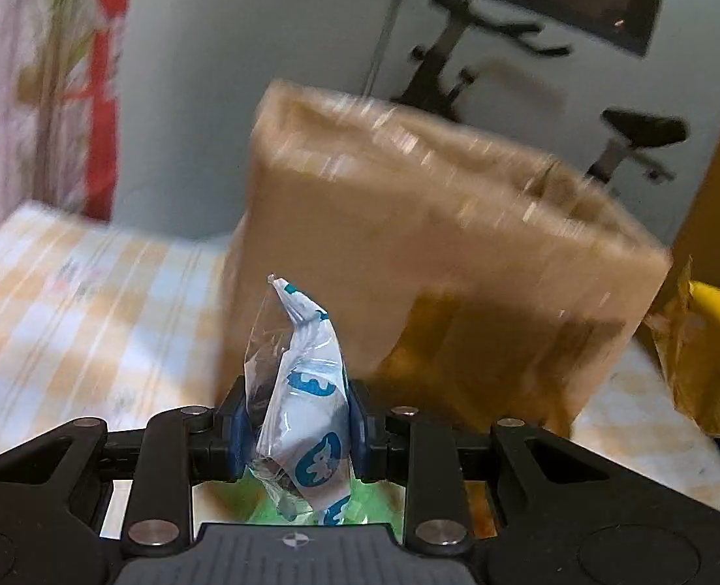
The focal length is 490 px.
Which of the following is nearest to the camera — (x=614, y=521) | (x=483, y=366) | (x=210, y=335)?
(x=614, y=521)

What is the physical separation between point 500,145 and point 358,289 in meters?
0.245

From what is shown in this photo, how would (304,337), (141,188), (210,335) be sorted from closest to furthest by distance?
(304,337)
(210,335)
(141,188)

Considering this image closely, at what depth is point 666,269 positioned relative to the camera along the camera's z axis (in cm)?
29.1

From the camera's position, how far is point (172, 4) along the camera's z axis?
3.088 feet

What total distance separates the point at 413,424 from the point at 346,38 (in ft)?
5.304

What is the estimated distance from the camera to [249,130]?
1.356 meters

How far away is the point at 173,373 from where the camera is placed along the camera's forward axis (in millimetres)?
366

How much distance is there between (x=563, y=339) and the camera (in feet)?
1.013

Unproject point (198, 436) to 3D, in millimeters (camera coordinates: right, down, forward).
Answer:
(-33, 31, 95)

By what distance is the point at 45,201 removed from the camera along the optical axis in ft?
1.913

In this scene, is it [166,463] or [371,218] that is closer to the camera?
[166,463]

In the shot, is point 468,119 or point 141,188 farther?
point 468,119

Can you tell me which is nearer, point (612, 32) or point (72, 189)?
point (72, 189)

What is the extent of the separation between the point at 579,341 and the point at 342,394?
0.796 feet

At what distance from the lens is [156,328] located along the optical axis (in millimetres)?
403

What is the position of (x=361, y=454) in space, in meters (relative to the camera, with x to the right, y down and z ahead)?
(0.001, 0.036, 0.105)

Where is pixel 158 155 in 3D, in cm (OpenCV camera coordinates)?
(-51.6, -35.7, 115.5)

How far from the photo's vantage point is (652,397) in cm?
53.1

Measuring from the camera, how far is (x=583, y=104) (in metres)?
1.291

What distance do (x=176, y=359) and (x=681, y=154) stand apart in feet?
4.580

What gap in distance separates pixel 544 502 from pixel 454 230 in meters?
0.202

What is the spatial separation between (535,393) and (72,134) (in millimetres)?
679
